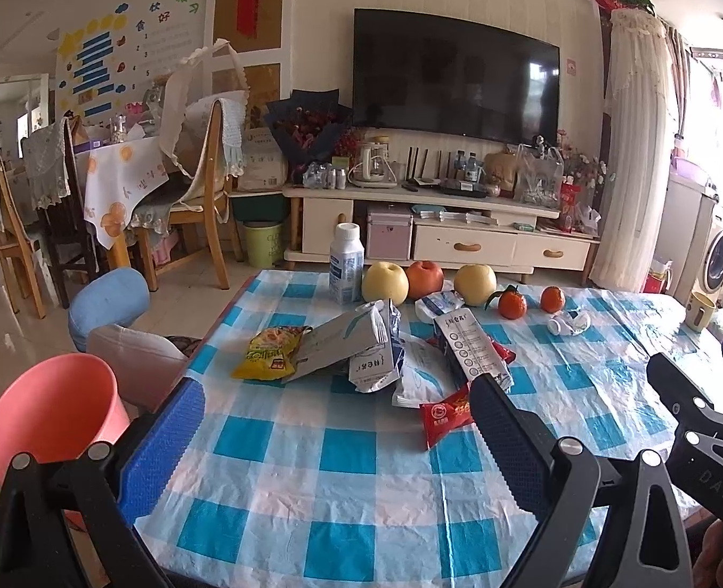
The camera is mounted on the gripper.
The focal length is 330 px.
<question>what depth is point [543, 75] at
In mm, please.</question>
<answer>Roughly 1379 millimetres from the viewpoint.</answer>
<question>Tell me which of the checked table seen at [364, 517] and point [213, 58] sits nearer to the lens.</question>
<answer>I'd say the checked table seen at [364, 517].</answer>
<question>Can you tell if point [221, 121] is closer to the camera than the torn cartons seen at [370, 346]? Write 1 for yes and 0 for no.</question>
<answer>0</answer>
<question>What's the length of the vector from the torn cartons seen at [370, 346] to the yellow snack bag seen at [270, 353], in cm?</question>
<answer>Around 14.0 centimetres, point to point.</answer>
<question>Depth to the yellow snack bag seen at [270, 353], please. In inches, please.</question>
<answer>Estimated at 16.5 inches.</answer>
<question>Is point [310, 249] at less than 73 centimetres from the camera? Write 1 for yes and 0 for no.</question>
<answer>0</answer>
